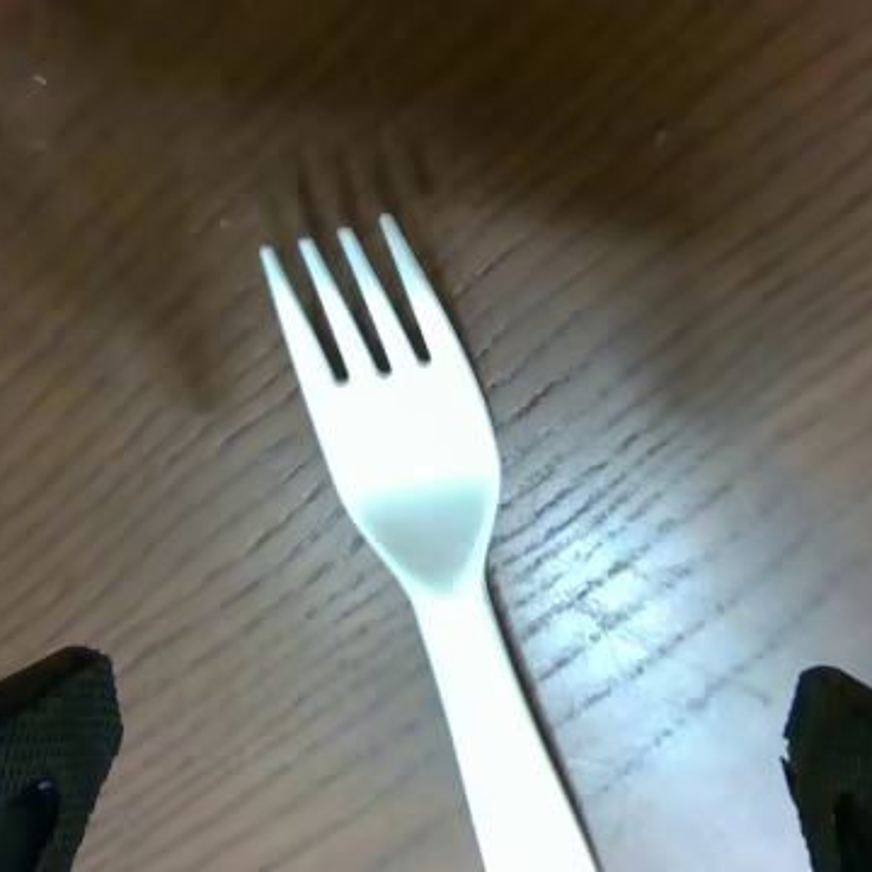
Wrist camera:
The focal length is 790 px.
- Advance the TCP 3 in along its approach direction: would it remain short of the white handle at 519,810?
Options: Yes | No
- No
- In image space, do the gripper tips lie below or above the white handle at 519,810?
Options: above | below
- above
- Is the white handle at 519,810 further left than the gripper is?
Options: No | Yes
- No
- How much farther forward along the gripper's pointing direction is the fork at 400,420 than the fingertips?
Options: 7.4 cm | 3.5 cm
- 3.5 cm
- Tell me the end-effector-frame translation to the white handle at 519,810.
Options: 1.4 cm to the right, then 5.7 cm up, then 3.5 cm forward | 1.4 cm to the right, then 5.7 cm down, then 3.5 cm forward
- 1.4 cm to the right, then 5.7 cm down, then 3.5 cm forward
